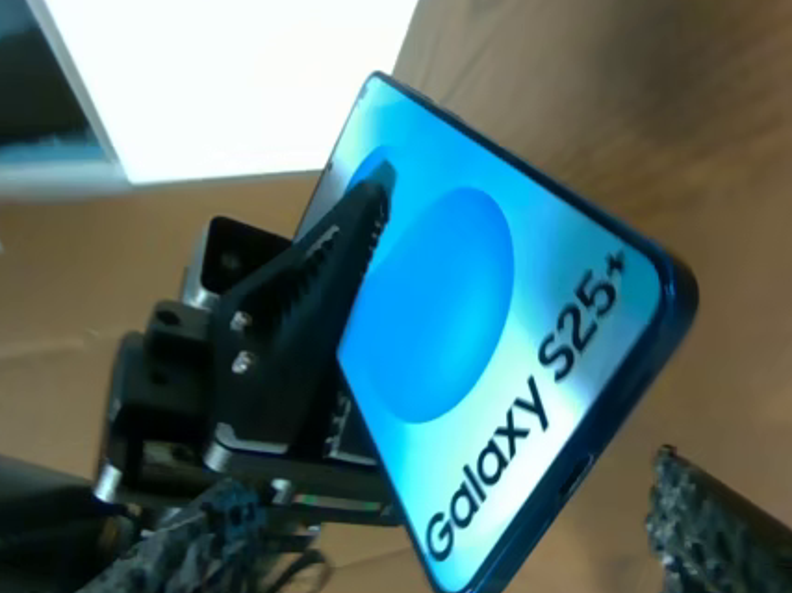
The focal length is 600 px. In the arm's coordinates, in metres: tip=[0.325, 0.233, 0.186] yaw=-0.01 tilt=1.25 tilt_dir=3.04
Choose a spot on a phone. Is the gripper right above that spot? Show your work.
Phone: pixel (523, 308)
Going straight down, the gripper lands at: (527, 498)
Offset right in the picture: about -0.020 m
Offset up in the picture: about 0.026 m
Picture right, in the arm's axes = (cos(yaw), sin(yaw)) = (cos(-0.01), sin(-0.01)) = (1.000, -0.010)
Picture up, in the arm's axes = (-sin(yaw), cos(yaw)) = (0.010, 1.000)
Move = offset right * picture right + offset up * picture up = -0.020 * (1.000, -0.010) + 0.026 * (0.010, 1.000) = (-0.020, 0.026) m
New position = tip + move = (0.325, 0.233) + (-0.020, 0.026) = (0.305, 0.259) m
Distance to move = sqrt((-0.020)^2 + 0.026^2) = 0.033 m
Lined up (within 0.02 m)? 0.033 >= 0.02, so no
